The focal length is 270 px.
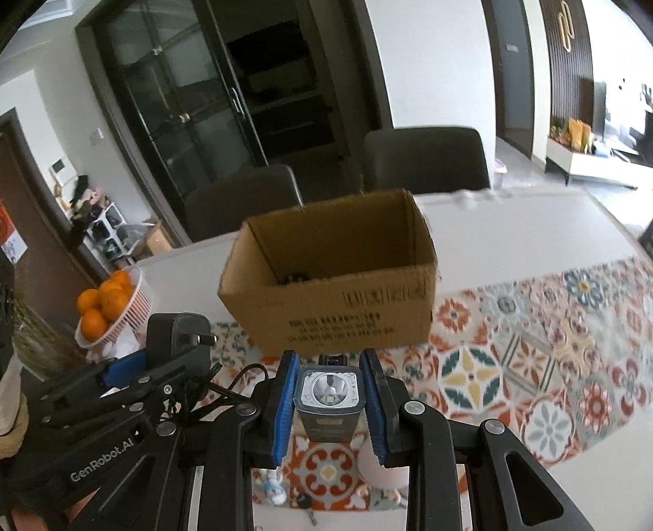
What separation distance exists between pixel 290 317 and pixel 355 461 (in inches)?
7.23

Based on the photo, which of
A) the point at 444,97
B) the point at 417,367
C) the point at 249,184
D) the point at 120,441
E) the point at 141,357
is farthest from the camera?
the point at 444,97

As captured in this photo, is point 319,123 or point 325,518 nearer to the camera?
point 325,518

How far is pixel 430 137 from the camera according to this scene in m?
0.675

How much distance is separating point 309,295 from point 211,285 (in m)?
0.359

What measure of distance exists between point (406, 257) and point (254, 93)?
3170 millimetres

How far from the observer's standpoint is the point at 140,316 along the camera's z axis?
48.7 centimetres

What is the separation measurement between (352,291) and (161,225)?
1.823 m

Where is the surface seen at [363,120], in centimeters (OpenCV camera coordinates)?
(21.0, -83.7, 138.5)

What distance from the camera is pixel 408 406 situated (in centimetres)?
7.3

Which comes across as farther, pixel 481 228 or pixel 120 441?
pixel 481 228

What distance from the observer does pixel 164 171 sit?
1.457 meters

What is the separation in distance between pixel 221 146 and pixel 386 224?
140.4cm

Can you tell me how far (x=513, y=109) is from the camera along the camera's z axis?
2211 mm

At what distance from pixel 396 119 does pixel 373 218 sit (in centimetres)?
108.9

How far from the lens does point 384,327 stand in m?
0.299

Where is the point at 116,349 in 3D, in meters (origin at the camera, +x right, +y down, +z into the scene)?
(-0.325, 0.121, 0.306)

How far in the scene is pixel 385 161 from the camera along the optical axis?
2.382 feet

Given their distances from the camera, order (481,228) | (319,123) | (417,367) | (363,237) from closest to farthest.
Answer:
(417,367), (363,237), (481,228), (319,123)

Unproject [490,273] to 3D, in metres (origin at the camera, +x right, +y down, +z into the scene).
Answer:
(0.270, 0.009, 0.386)

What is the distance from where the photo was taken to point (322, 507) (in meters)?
0.207

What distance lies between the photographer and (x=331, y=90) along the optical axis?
1.297 meters

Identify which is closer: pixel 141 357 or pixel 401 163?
pixel 141 357
